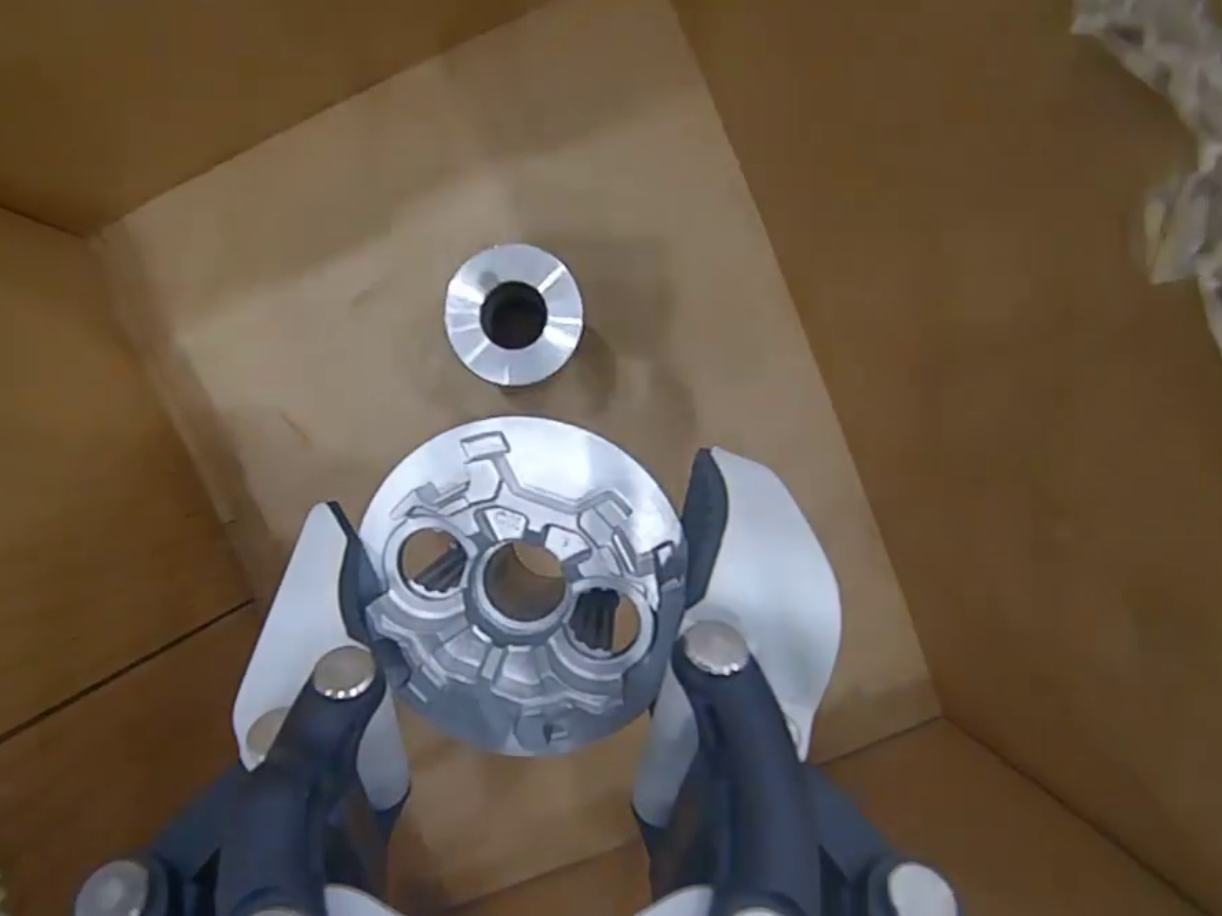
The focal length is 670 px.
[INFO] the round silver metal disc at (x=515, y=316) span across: 1.5 inches
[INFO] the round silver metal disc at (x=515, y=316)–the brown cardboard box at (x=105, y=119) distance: 5.1 inches
